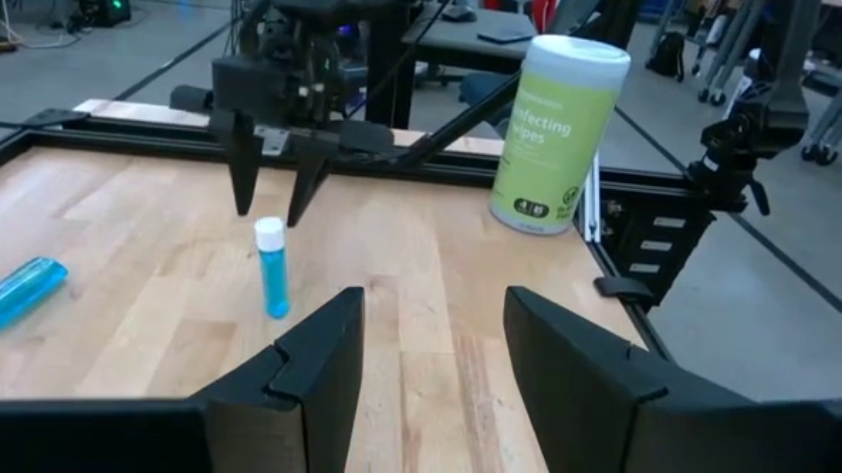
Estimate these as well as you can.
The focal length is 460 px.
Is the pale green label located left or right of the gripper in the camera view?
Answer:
right
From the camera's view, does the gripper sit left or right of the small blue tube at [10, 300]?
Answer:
right
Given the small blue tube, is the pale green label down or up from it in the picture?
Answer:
up
